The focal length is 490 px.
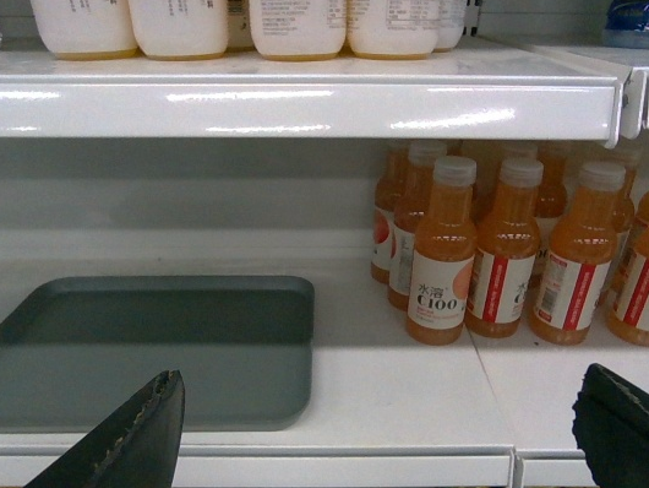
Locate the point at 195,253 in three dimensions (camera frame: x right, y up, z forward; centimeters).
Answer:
(-18.6, -1.4, 70.7)

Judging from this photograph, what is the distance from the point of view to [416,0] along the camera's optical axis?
320mm

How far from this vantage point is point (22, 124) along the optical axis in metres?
0.30

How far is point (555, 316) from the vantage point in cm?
51.9

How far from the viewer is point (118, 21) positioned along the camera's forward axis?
0.33 metres

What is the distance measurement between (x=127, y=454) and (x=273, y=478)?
0.36 meters

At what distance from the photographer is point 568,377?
1.580 ft

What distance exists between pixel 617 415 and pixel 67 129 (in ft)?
1.03

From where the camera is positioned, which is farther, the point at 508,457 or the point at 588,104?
the point at 508,457

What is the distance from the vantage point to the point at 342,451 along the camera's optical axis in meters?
0.40

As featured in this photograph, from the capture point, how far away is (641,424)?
0.08 metres

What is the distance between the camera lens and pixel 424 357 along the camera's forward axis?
510mm

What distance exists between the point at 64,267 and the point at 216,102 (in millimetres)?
518

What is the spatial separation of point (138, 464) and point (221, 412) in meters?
0.37

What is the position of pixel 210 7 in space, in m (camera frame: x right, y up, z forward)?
(-0.074, 0.153, 0.326)

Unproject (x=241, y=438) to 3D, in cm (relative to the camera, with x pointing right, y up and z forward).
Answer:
(-7.1, -16.6, 40.9)

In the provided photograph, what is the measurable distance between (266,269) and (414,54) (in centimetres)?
40.3

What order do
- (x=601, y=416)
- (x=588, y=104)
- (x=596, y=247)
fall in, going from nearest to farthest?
(x=601, y=416), (x=588, y=104), (x=596, y=247)

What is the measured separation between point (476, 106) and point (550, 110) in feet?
0.14

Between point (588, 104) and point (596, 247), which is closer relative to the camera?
point (588, 104)

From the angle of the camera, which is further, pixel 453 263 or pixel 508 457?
pixel 453 263

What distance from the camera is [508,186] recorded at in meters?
0.48

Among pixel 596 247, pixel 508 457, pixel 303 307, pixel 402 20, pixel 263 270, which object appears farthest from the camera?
pixel 263 270
